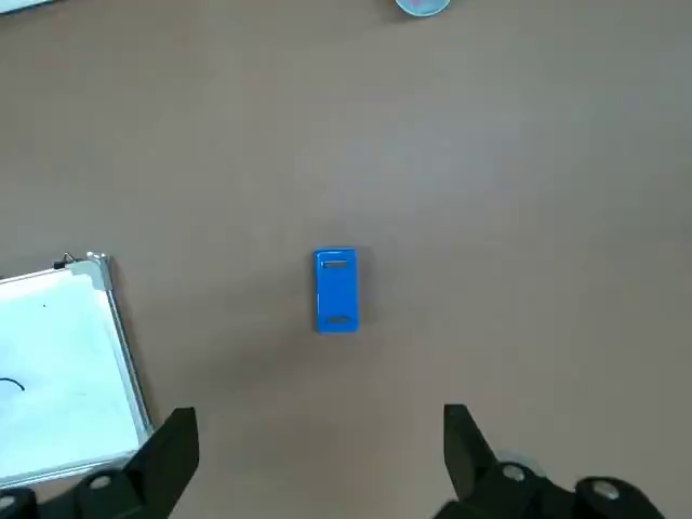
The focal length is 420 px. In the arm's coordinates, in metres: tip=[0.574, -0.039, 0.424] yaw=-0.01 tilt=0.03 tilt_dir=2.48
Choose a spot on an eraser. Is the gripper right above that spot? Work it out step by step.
Eraser: at (336, 289)
Spot straight below the gripper: (349, 275)
Gap right in the image ≈ -0.017 m
Gap up in the image ≈ -0.017 m
Image right, in the arm's axes = (cos(yaw), sin(yaw)) = (cos(-0.01), sin(-0.01)) = (1.000, -0.010)
Image up, in the arm's axes = (-sin(yaw), cos(yaw)) = (0.010, 1.000)
Move = gap right · image right + gap up · image up = -0.017 · (1.000, -0.010) + (-0.017) · (0.010, 1.000) = (-0.017, -0.017) m
Goal = tip + move = (0.574, -0.039) + (-0.017, -0.017) = (0.557, -0.056) m
Distance to move = √((-0.017)² + (-0.017)²) = 0.024 m
Lined up (within 0.02 m)? 0.024 ≥ 0.02, so no
